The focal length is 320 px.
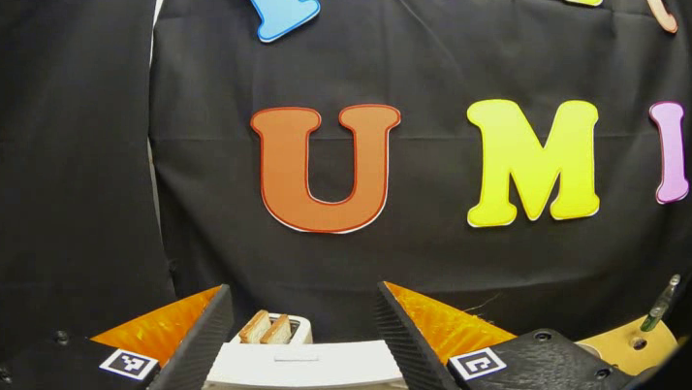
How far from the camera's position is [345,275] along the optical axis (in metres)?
0.623

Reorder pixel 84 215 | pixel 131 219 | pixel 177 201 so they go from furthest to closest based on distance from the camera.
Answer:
1. pixel 177 201
2. pixel 131 219
3. pixel 84 215

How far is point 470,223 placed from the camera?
0.585 metres

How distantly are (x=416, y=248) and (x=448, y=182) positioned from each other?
0.524 ft

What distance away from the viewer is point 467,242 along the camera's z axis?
23.24 inches

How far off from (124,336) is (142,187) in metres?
0.623

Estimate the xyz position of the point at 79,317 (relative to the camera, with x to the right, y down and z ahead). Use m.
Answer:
(-0.547, 0.334, 0.427)

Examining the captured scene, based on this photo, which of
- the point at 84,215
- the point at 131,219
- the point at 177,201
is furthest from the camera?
the point at 177,201

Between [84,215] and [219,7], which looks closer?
[84,215]

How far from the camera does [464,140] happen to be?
567mm

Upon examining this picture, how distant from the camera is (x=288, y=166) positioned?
61.6 centimetres

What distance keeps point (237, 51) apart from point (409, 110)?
40.6 cm

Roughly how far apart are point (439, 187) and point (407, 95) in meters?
0.213

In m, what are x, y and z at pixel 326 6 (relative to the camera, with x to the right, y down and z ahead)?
(-0.034, -0.458, 0.550)

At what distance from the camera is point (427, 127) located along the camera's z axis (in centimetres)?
57.3

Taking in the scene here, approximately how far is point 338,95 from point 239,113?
218mm

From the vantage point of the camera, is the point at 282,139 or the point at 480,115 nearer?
the point at 480,115

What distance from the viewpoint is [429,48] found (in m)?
0.541

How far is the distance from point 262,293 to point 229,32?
26.92 inches

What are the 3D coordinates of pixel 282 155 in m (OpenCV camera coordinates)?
(-0.129, -0.090, 0.614)

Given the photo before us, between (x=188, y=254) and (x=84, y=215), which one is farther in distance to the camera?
(x=188, y=254)

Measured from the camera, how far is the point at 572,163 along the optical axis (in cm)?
52.9

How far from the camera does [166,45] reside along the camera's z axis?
0.566m
